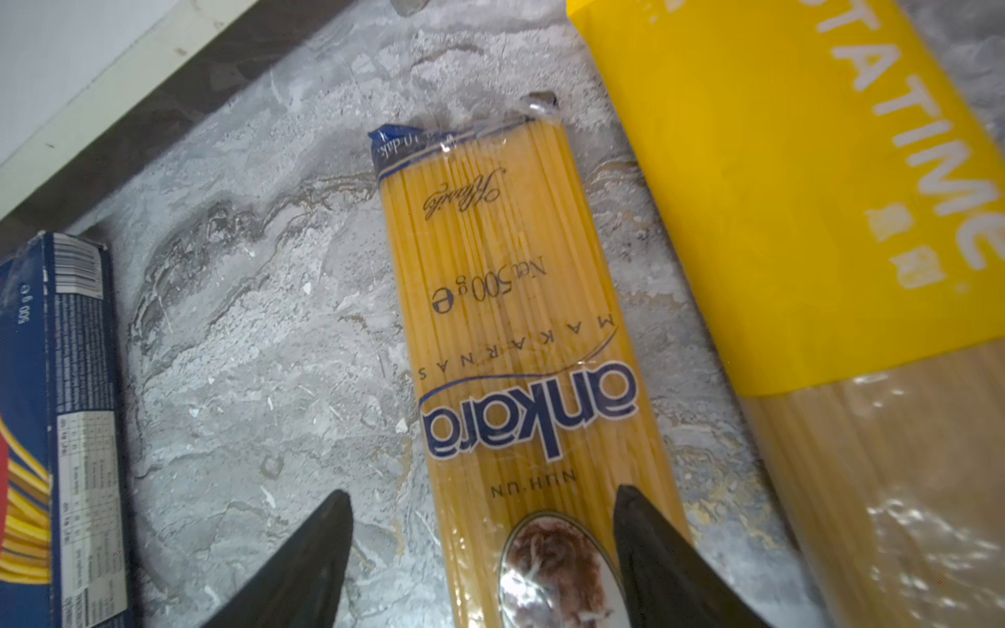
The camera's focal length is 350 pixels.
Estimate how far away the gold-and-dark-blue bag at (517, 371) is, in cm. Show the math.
Physical span ≈ 8.0 cm
Edges: (415, 390), (633, 351)
Span in pixels = √((633 - 415)² + (390 - 351)²) = 221 px
Depth = focal length × physical span / span in pixels = 350 × 8.0 / 221 = 12.7 cm
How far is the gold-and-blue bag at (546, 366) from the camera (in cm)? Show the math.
Physical span ≈ 8.0 cm
Edges: (414, 390), (633, 351)
Span in pixels = √((633 - 414)² + (390 - 351)²) = 222 px
Depth = focal length × physical span / span in pixels = 350 × 8.0 / 222 = 12.6 cm
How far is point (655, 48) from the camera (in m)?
0.12
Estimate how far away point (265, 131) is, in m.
0.21
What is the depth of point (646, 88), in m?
0.13
